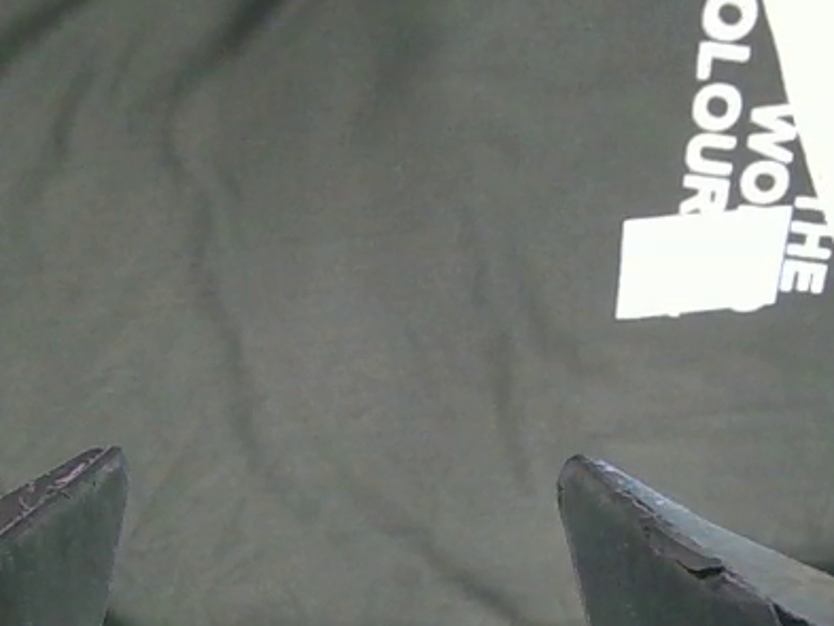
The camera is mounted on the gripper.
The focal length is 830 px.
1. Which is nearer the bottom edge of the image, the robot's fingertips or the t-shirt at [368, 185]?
The robot's fingertips.
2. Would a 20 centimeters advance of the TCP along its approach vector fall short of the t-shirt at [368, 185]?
No.
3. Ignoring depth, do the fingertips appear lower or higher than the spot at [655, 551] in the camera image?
Higher.
